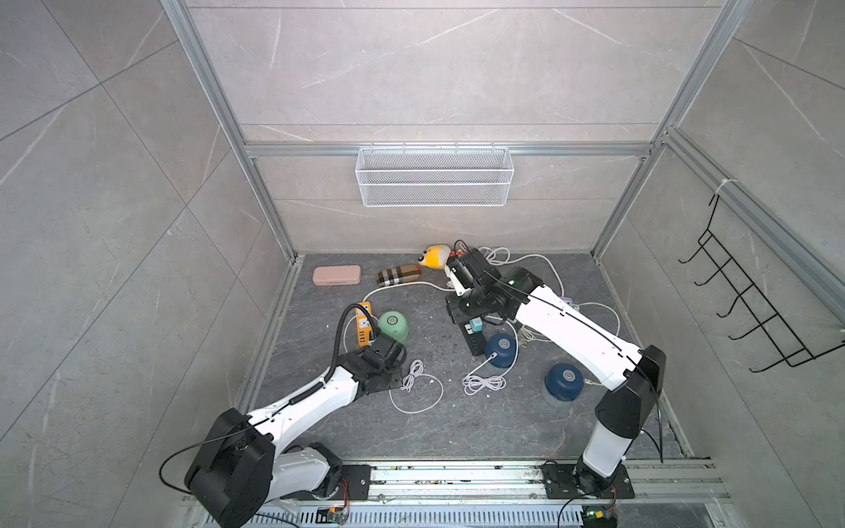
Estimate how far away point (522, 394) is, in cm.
88.8
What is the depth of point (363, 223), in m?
1.162
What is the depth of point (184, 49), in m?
0.733
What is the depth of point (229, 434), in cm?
42.4
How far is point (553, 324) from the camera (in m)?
0.502
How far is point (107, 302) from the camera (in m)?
0.560
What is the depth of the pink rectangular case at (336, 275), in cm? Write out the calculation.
Physical size ≈ 16.9 cm
Edge pixels: (312, 275), (360, 275)
Size in the image = 360 - 312 = 48 px
Focal length ≈ 320 px
Depth = focal length · physical size / size in the image = 320 · 16.9 / 48 = 112.7 cm
